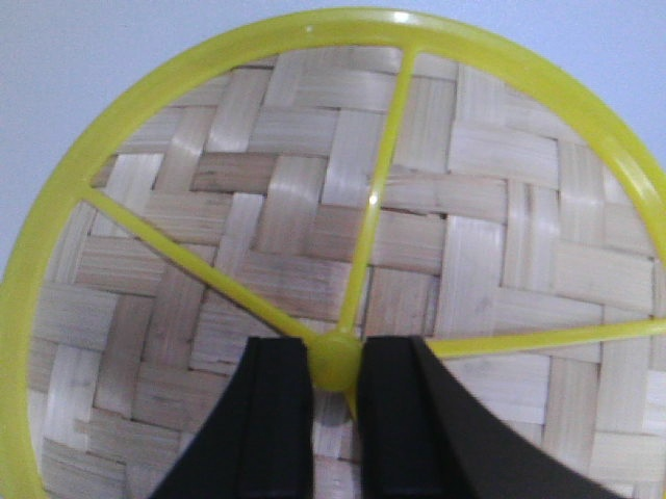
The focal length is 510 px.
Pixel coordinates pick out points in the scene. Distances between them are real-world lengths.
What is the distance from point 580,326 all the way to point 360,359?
0.204 feet

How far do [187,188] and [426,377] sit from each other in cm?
9.2

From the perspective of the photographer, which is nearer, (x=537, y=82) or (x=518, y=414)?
(x=518, y=414)

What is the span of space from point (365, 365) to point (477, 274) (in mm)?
44

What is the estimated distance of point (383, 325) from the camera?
0.14 meters

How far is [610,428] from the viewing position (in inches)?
5.31

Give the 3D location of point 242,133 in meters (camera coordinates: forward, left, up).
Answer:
(0.161, 0.027, 0.033)

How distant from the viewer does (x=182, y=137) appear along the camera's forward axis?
16.5 cm

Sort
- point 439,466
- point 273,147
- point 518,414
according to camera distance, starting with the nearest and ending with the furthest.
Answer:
point 439,466 → point 518,414 → point 273,147

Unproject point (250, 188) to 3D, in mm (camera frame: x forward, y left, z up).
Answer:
(153, 24, 15)

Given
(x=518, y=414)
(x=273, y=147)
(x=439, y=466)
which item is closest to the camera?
(x=439, y=466)

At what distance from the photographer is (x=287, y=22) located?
6.70 inches

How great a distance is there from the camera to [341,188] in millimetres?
149

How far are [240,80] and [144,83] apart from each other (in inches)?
1.20

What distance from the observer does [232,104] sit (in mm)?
166

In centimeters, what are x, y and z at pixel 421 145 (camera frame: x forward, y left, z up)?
(15.5, -2.8, 2.8)

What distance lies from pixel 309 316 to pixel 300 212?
30 millimetres

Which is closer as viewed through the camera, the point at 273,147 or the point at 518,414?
the point at 518,414

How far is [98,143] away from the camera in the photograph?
164mm

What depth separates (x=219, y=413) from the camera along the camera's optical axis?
0.10 metres

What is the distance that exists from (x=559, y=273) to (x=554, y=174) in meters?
0.03

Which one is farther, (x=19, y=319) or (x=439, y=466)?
(x=19, y=319)

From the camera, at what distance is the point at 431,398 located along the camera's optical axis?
0.10m
